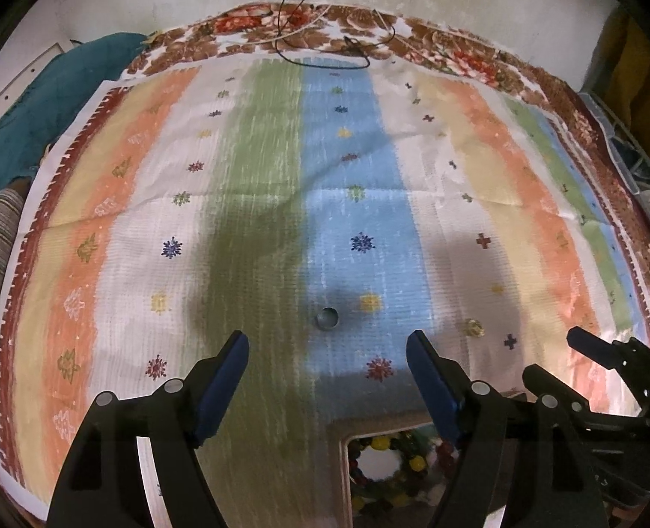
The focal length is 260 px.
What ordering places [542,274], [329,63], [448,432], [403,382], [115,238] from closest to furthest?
[448,432]
[403,382]
[115,238]
[542,274]
[329,63]

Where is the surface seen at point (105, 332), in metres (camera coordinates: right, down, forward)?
(-0.211, 0.064, 0.181)

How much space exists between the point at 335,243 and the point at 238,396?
16.0cm

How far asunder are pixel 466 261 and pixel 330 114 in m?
0.270

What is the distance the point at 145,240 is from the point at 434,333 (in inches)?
11.72

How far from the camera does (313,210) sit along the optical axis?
26.1cm

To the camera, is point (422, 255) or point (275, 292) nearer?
point (275, 292)

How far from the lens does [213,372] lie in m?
0.084

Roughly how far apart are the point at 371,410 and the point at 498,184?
13.25 inches

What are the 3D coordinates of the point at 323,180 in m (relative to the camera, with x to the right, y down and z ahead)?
(-0.001, -0.092, 0.278)

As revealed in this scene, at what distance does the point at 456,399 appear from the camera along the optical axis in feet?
0.226

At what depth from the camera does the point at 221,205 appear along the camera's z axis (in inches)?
9.98

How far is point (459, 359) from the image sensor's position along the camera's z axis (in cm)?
20.6

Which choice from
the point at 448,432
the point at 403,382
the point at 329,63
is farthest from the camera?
the point at 329,63

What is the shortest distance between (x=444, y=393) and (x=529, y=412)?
1.40 inches

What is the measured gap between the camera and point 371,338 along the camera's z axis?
0.693 ft

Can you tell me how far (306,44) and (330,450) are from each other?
2.398 ft

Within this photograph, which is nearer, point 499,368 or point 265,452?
point 265,452

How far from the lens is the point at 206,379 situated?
0.260 feet

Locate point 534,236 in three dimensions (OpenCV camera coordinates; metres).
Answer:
(0.286, -0.039, 0.275)

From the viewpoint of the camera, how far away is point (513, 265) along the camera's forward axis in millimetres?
251

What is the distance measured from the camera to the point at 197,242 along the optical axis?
233 mm
